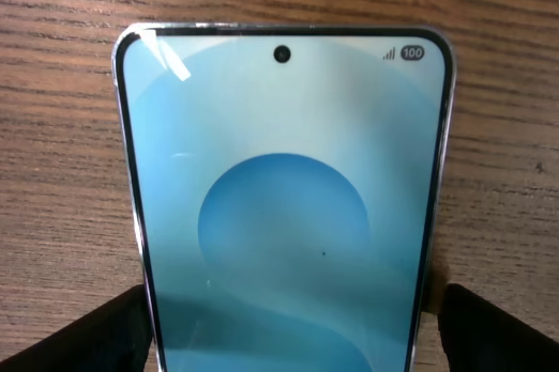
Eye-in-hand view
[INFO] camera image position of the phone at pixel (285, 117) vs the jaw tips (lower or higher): higher
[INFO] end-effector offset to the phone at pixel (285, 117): 0.2 centimeters to the left; 5.1 centimeters up; 0.4 centimeters forward
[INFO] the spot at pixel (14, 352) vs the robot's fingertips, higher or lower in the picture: lower
